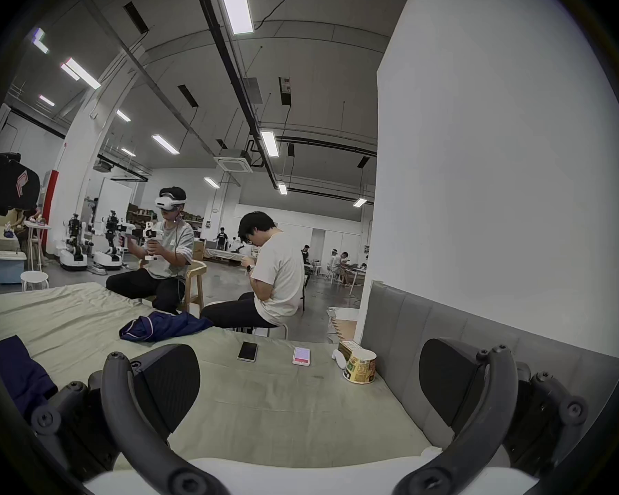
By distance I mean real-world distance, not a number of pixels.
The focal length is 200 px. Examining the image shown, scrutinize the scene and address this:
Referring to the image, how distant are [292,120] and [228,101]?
2278 mm

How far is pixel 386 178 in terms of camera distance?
1.259m

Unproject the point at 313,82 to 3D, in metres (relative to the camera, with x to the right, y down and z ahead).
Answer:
(0.103, -4.397, 4.016)

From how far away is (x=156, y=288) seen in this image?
1.141m

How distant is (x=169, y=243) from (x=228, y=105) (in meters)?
6.200

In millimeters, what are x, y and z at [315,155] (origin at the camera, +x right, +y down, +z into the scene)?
(264, -3979, 7916)

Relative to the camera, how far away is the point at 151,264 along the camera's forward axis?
118.3cm

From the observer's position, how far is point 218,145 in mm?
7586

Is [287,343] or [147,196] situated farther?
[147,196]

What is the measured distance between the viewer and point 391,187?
3.781 ft

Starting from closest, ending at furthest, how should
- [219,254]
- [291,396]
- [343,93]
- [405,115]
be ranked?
[291,396] < [405,115] < [343,93] < [219,254]

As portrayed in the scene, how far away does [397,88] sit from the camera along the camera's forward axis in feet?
3.496

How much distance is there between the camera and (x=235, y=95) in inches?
179.42

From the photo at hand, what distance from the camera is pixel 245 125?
6.115 meters

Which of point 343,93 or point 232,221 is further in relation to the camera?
point 232,221

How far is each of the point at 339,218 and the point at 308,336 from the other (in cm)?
726.7

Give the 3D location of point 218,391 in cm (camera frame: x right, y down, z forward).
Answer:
(-28.1, 44.8, 45.6)

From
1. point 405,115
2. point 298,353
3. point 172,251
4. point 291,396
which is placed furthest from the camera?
point 172,251

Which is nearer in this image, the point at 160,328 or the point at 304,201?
the point at 160,328

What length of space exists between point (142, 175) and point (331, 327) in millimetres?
11522

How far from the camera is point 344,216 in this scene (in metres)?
9.009

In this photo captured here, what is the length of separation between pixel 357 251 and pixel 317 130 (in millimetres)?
5382

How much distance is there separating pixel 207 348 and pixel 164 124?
28.794ft
